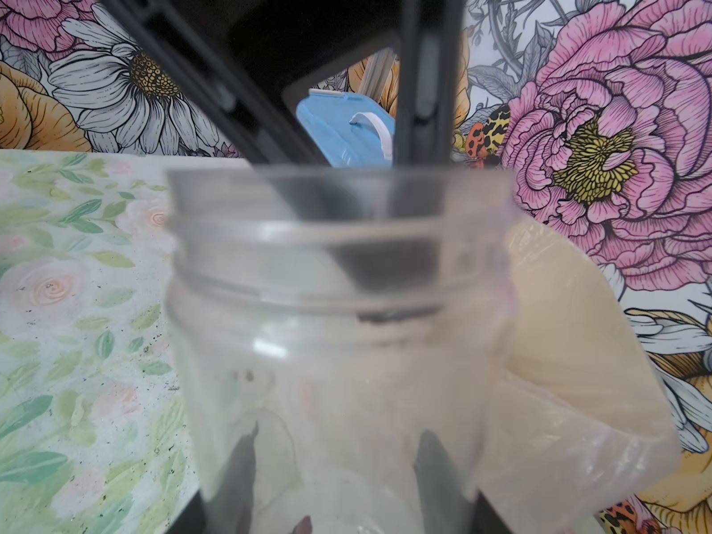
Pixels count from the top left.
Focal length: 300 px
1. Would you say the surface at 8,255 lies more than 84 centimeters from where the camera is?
no
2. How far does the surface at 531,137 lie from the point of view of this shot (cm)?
around 49.2 centimeters
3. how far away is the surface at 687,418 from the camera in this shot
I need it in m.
around 0.388 meters
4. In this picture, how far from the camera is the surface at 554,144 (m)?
around 0.469 meters
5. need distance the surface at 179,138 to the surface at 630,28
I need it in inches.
around 28.1 inches
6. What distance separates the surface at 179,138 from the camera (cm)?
around 59.1 centimeters
